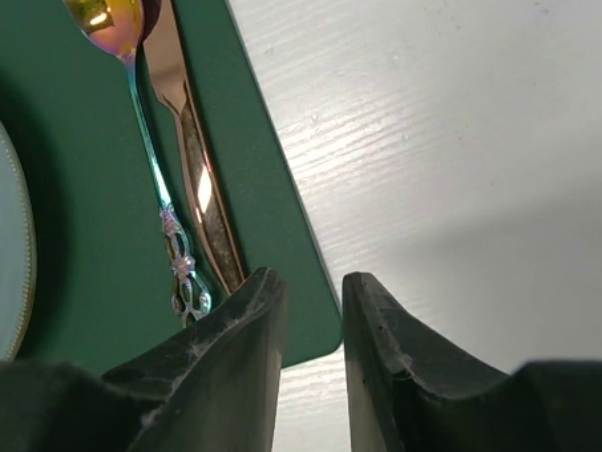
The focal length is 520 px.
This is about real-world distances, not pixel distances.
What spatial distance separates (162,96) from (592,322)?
0.706 feet

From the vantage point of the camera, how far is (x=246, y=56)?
23.9 centimetres

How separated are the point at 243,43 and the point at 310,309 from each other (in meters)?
0.127

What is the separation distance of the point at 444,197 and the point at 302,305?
8.2 cm

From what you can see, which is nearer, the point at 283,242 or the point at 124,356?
the point at 283,242

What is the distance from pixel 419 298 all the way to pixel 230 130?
116 millimetres

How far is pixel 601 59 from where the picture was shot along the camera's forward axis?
19.9 centimetres

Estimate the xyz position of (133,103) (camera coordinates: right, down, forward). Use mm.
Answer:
(-80, -59, 252)

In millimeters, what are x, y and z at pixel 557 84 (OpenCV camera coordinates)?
(104, -57, 205)

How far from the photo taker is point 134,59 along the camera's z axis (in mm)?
250

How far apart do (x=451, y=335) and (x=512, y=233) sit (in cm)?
5.2

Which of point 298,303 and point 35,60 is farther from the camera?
point 35,60

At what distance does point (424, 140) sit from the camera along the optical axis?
0.222 meters

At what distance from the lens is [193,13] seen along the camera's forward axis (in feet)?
0.799

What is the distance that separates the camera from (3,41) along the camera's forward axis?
27.6 cm

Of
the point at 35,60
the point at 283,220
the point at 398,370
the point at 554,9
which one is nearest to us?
the point at 398,370

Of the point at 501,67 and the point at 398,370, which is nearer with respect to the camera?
the point at 398,370

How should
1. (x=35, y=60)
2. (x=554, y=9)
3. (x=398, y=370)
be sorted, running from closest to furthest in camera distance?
1. (x=398, y=370)
2. (x=554, y=9)
3. (x=35, y=60)

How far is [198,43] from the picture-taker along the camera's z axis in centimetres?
24.5

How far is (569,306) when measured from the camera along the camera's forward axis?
0.213 metres

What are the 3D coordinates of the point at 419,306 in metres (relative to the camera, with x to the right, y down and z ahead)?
(0.053, 0.036, 0.231)

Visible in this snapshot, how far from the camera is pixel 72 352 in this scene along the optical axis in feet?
0.938

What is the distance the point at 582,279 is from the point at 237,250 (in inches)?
5.98
